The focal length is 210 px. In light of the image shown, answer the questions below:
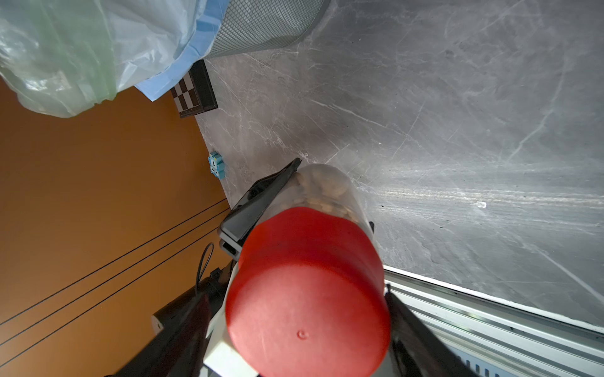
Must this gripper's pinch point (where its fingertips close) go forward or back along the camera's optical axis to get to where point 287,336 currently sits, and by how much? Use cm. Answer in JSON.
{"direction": "back", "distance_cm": 1.8}

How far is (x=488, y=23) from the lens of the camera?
0.608ft

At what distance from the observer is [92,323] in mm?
518

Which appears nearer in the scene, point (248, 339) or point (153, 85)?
point (248, 339)

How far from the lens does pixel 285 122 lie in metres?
0.393

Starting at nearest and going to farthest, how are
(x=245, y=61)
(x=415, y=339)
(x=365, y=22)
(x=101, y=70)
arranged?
(x=415, y=339)
(x=101, y=70)
(x=365, y=22)
(x=245, y=61)

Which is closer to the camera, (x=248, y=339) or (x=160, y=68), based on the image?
(x=248, y=339)

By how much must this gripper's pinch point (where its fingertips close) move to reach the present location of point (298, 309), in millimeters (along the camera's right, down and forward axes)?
(0, -10, -21)

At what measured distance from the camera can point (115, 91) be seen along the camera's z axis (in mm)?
169

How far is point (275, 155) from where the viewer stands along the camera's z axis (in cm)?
45.1

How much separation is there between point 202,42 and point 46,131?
1.829 ft

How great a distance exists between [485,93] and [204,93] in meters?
0.513

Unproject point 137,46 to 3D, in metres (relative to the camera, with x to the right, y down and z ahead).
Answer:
(-0.113, -0.091, 0.151)

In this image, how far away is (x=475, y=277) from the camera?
0.275m

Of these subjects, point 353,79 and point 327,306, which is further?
point 353,79

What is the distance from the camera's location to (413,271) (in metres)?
0.335

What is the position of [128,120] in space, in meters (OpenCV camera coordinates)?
(-0.441, -0.156, 0.559)

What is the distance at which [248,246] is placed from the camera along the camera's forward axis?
9.1cm

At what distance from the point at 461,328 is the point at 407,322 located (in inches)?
14.23

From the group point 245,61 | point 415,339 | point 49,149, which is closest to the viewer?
point 415,339

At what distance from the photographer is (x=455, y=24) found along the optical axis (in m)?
0.199

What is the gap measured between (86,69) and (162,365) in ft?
0.533

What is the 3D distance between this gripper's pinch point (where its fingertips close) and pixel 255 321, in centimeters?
2.3

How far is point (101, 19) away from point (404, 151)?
0.297 metres

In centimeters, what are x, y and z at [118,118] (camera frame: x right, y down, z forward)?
(-45.7, -15.8, 54.6)

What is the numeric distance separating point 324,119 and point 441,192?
186 mm

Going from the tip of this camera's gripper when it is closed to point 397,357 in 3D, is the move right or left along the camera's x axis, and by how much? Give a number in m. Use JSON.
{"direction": "right", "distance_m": 0.040}
